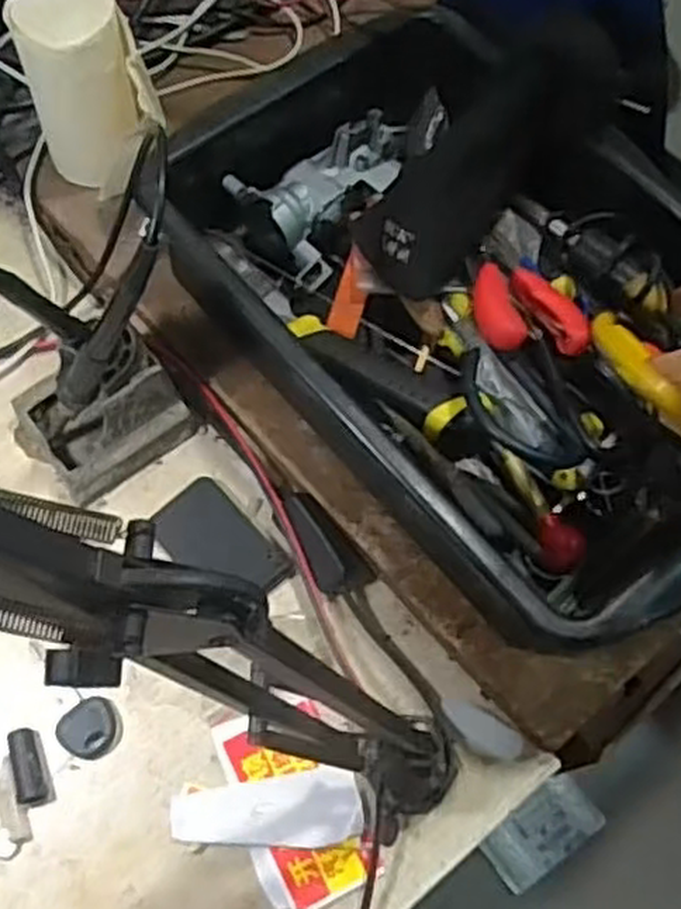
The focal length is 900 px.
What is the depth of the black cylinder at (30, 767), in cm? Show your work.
Edge pixels: (21, 727), (37, 807)
Actual size ≈ 4.4 cm
Apparent size = √((37 − 21)² + (807 − 727)²) = 82 px
Depth = focal length × actual size / apparent size = 900 × 4.4 / 82 = 48.3 cm
